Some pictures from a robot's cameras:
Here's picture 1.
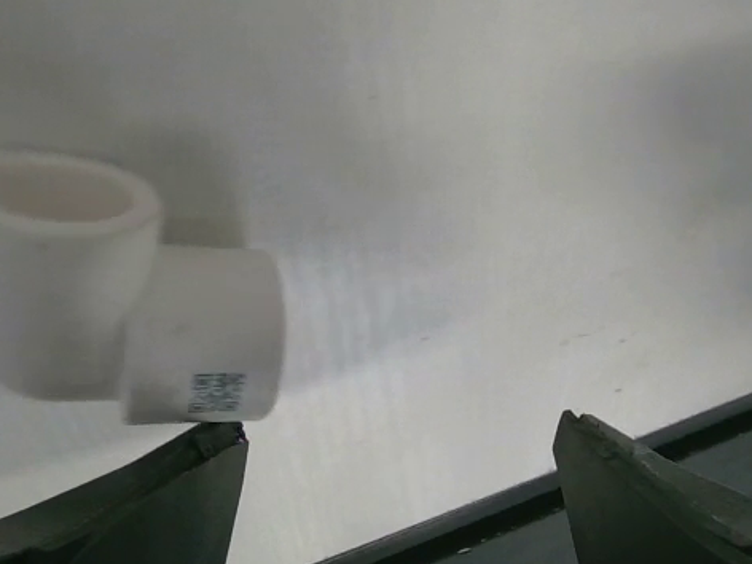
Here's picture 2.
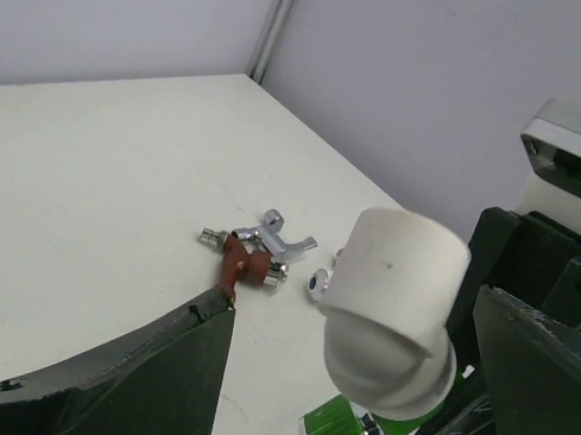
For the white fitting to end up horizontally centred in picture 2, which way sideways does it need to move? Left.
